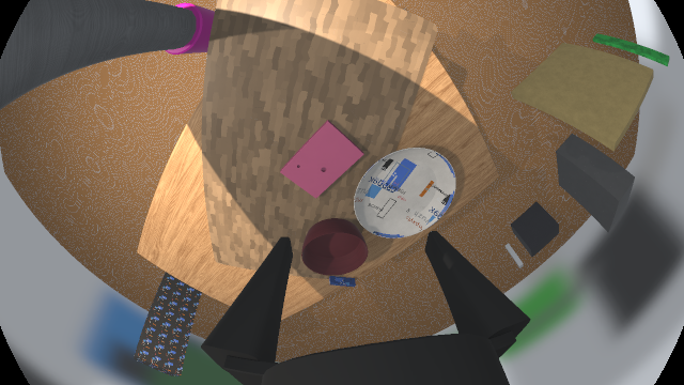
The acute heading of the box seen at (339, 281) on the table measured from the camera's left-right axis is 17°.
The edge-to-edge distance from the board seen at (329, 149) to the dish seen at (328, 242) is 0.06 m.
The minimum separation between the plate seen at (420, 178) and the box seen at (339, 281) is 0.20 m.
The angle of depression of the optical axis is 56°.
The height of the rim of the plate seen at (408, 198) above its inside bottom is 0.02 m.
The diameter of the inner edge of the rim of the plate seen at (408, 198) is 0.22 m.
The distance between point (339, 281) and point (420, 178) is 0.36 m.
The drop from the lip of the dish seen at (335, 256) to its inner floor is 0.05 m.
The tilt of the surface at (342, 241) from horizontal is 0°.
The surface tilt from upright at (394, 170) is 89°.
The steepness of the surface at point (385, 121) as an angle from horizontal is 0°.
